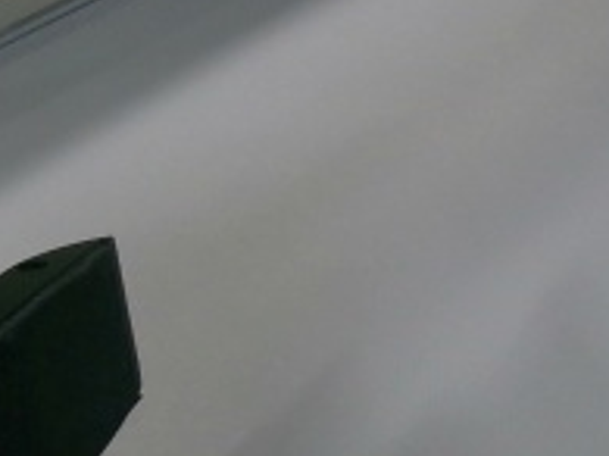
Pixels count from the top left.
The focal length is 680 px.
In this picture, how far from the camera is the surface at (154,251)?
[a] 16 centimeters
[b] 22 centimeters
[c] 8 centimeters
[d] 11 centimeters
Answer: [a]
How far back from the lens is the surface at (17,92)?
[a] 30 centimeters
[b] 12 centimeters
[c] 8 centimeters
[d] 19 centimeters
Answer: [d]
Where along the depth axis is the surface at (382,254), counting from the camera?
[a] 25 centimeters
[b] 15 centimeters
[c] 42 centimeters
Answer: [b]
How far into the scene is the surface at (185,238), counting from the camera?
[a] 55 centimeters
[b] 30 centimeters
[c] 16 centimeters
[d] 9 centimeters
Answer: [c]
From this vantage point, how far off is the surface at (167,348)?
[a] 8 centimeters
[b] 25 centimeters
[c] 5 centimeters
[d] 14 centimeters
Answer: [d]
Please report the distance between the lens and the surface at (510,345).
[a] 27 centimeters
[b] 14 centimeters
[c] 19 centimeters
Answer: [b]
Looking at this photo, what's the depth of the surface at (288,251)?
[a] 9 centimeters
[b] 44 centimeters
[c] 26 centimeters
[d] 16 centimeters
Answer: [d]
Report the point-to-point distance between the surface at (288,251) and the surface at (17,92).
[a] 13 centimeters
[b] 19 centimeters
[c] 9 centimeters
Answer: [c]
